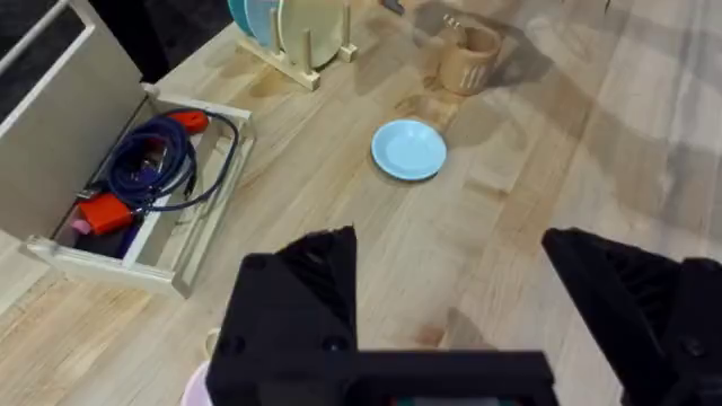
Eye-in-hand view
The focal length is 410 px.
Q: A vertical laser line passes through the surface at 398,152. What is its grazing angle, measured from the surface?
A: 88 deg
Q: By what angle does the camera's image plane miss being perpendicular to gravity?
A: 31 deg
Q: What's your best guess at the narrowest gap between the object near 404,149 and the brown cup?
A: 7.4 centimetres
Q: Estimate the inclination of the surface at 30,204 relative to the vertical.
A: 10 deg
